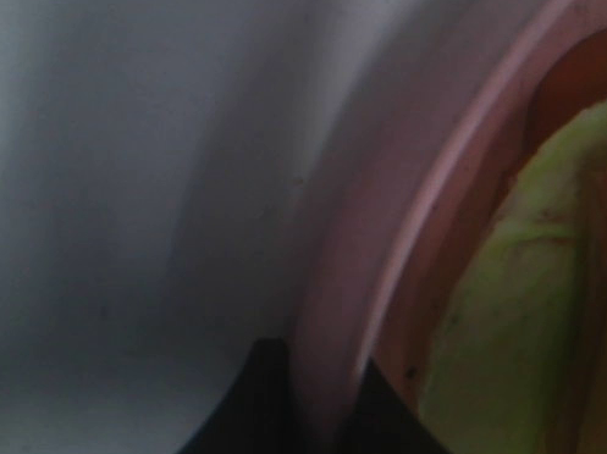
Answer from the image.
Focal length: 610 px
distance camera point (93, 29)
a. 159 mm
b. 98 mm
c. 61 mm
=> b
Checking: how far is point (404, 299) from my camera right now?
a. 206 mm
b. 357 mm
c. 119 mm
=> c
camera to point (440, 320) distance pls
a. 120 mm
b. 219 mm
=> a
